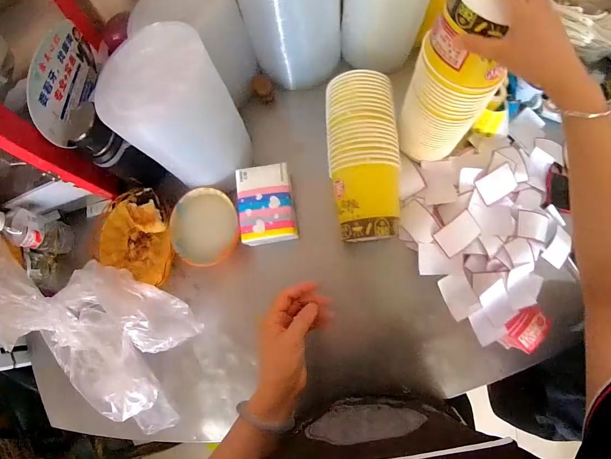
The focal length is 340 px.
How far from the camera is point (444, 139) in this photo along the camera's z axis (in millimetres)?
512

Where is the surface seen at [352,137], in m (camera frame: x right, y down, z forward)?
(0.067, -0.139, 0.497)

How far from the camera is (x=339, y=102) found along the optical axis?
0.51 meters

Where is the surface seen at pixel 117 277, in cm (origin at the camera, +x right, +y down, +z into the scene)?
(-31.4, 8.0, 49.1)

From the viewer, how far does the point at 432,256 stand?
21.08 inches

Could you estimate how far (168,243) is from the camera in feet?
1.80

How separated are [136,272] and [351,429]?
45.4 cm

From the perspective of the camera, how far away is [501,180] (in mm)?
531

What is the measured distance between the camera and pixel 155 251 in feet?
1.88

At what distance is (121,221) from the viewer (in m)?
0.58

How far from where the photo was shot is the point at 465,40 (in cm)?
27.2

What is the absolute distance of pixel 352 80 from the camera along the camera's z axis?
1.628 feet

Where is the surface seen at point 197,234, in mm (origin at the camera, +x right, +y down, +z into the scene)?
(-179, 9, 538)
